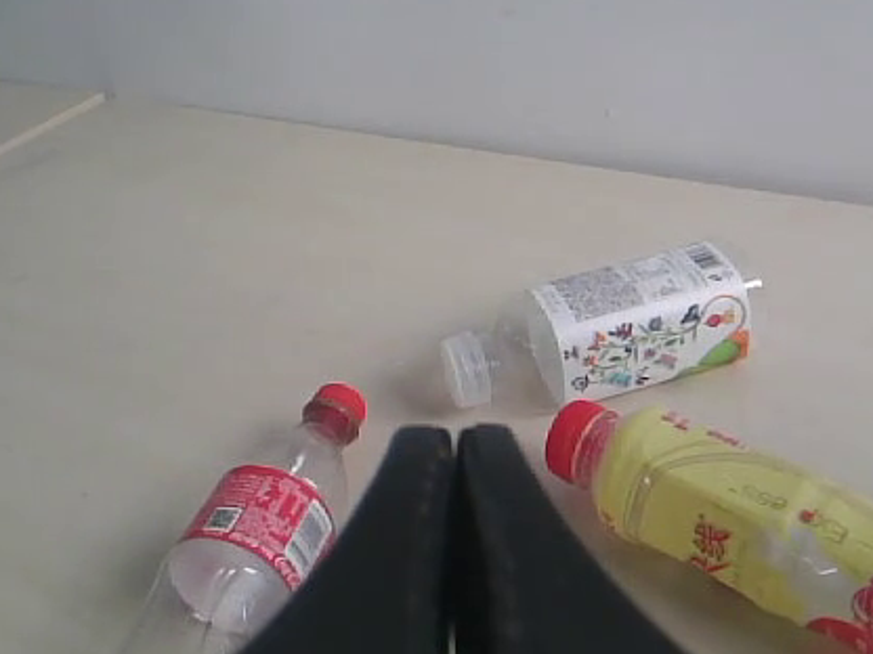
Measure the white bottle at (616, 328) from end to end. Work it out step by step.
True size ~ 17.2 cm
Edge pixels: (446, 374), (746, 294)
Size in the image = sqrt((746 - 446)**2 + (374 - 294)**2) = 310 px
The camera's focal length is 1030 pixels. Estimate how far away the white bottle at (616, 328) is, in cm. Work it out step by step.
Depth = focal length * true size / size in the image = 1030 * 17.2 / 310 = 57.1 cm
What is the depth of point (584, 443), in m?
0.496
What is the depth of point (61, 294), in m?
0.778
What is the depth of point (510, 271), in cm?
72.7
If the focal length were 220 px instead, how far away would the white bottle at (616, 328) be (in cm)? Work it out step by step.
Depth = focal length * true size / size in the image = 220 * 17.2 / 310 = 12.2 cm
